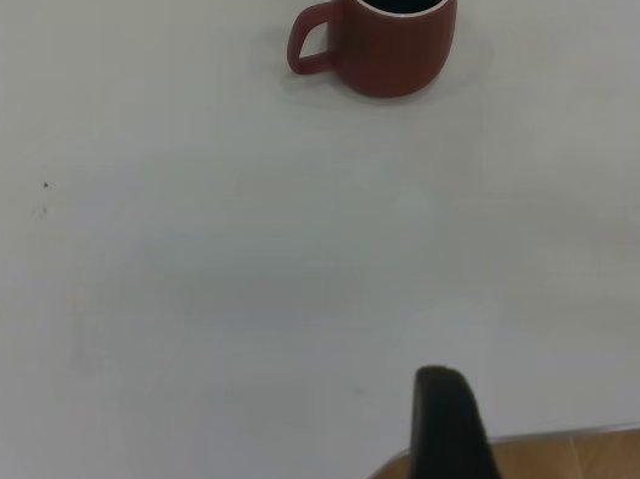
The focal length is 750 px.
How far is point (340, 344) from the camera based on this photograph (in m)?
0.486

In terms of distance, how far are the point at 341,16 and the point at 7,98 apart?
259mm

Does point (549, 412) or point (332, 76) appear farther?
point (332, 76)

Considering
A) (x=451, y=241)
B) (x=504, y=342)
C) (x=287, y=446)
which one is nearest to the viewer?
(x=287, y=446)

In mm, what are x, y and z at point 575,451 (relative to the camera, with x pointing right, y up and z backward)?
(398, -331, -1182)

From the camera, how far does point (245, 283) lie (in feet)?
1.655

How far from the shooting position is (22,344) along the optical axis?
48.2 cm

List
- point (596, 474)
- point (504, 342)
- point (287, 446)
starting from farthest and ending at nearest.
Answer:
point (596, 474)
point (504, 342)
point (287, 446)

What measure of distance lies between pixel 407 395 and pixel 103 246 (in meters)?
0.434

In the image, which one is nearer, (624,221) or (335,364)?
(335,364)

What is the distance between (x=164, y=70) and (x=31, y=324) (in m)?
0.221

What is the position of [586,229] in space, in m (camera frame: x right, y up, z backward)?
(0.185, 0.007, -0.528)

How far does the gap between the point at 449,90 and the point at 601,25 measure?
0.466ft

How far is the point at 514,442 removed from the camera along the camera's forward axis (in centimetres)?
46.4

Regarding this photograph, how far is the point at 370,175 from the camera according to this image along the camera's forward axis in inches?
21.47

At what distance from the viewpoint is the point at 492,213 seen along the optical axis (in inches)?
20.97

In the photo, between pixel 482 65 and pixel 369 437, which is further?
pixel 482 65

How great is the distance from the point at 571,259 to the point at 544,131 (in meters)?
0.106

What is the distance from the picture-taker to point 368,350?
48.4 cm

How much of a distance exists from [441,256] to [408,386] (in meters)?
0.407

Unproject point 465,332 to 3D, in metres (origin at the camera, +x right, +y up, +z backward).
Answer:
(0.095, -0.061, -0.491)

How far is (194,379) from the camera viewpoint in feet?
1.554

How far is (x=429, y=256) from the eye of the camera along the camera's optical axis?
20.32 inches
